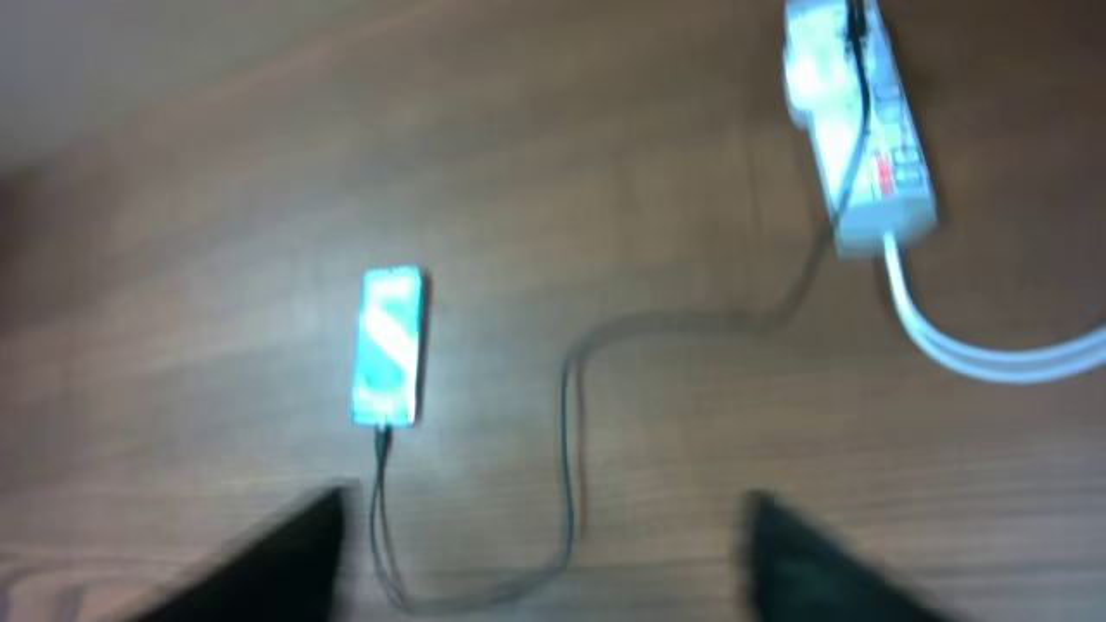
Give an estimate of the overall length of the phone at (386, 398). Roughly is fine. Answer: roughly 6 inches
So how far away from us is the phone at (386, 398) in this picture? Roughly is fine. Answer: roughly 21 inches
